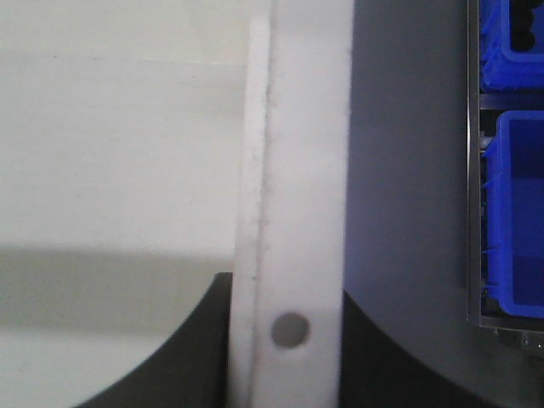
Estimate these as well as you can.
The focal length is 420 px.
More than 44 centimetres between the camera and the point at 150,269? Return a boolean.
false
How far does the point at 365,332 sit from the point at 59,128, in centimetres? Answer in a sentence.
From the point at 59,128 to the point at 365,332 it is 32.3 centimetres.
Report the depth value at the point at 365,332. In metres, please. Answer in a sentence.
Measured from the camera, the point at 365,332 is 0.084 metres away.
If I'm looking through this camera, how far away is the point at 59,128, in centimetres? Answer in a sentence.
The z-distance from the camera to the point at 59,128 is 33.6 centimetres.
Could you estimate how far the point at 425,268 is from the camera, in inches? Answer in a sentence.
From the lens, the point at 425,268 is about 37.9 inches away.
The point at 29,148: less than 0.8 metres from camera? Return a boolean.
true
